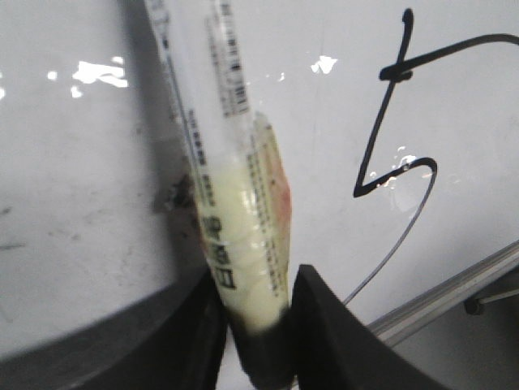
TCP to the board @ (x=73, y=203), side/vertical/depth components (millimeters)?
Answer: Go 41 mm left, 35 mm up and 15 mm back.
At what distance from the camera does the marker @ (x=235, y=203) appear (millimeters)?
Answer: Looks like 82 mm.
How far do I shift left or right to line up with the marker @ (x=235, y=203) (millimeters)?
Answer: 5 mm left or so.
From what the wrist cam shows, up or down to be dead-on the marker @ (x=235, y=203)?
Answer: Shift up, then it points at the marker @ (x=235, y=203).
